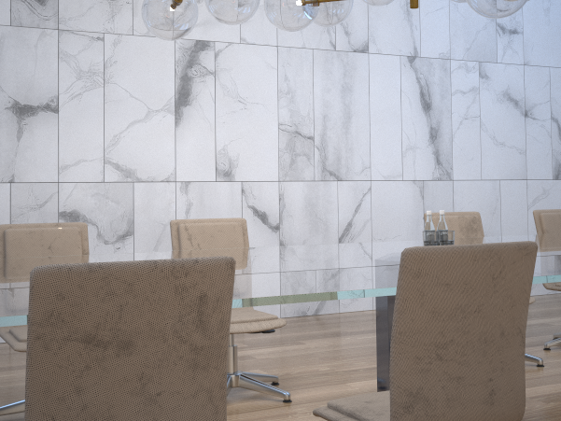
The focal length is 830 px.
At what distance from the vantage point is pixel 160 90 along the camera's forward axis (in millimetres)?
7079

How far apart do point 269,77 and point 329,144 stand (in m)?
0.88

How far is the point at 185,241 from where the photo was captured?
490 cm

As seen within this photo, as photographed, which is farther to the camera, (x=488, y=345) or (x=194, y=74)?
(x=194, y=74)

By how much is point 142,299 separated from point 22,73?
5090mm

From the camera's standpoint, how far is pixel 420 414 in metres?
2.40

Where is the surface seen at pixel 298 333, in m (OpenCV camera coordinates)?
(0.14, 1.00, 6.81)

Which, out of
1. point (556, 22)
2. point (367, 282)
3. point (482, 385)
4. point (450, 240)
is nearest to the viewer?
point (482, 385)

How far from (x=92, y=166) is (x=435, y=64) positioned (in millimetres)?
3681

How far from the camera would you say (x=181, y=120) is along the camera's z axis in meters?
7.17

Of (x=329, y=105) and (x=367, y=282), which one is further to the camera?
(x=329, y=105)

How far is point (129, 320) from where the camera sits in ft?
6.43

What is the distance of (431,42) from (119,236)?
3.76 metres

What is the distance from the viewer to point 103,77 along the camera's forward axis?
6.86 meters

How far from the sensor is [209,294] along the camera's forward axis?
205cm

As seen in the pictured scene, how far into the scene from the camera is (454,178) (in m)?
8.51

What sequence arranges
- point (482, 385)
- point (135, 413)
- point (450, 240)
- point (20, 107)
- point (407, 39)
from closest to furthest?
point (135, 413) → point (482, 385) → point (450, 240) → point (20, 107) → point (407, 39)

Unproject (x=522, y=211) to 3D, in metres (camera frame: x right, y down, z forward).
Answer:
(2.60, 0.01, 8.93)

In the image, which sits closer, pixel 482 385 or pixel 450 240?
pixel 482 385

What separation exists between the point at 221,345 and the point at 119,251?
16.4ft

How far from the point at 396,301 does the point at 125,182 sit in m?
4.92

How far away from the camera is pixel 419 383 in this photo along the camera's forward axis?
2.39 m

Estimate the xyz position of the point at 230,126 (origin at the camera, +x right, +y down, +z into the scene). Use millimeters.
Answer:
(-451, -753, 7378)
